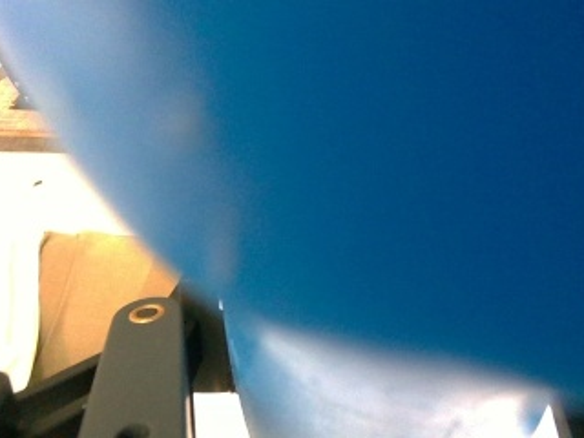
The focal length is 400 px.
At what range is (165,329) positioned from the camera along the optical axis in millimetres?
76

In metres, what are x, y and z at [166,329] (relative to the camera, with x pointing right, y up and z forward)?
(-0.023, -0.021, 0.076)

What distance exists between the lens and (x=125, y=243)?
1.587 ft

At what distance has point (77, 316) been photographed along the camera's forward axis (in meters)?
0.427

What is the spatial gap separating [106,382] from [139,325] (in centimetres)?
1.5

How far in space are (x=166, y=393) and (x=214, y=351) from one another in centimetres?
2.4

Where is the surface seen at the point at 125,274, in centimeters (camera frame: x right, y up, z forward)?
(-18.8, -6.3, 46.0)

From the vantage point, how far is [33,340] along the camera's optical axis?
400 mm

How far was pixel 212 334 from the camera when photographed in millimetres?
85

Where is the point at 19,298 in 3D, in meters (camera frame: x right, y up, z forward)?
(-0.267, -0.078, 0.403)

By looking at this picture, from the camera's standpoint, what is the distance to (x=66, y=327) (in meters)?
0.421

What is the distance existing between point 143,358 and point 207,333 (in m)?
0.018

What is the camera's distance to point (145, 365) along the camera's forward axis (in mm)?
67

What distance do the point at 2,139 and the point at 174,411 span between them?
159.8 centimetres

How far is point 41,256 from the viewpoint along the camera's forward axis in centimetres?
44.8

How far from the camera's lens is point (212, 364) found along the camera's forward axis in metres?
0.086
